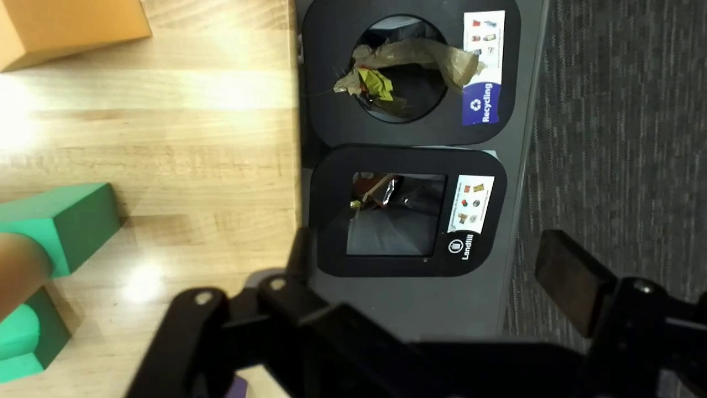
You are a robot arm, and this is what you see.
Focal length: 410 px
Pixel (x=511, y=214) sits 150cm from the camera.
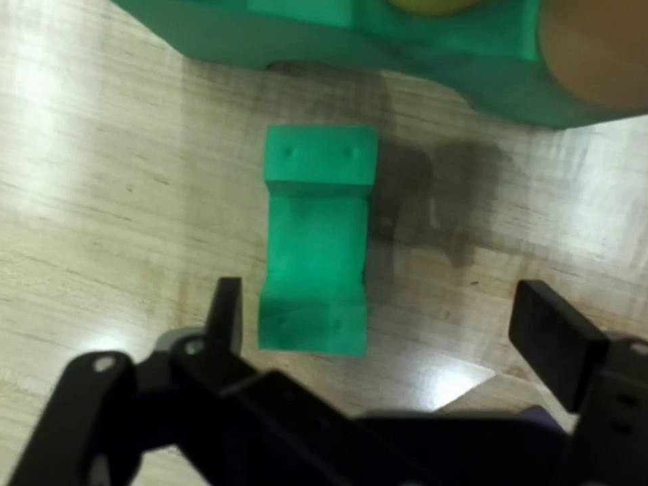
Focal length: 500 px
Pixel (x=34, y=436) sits 8cm from the camera.
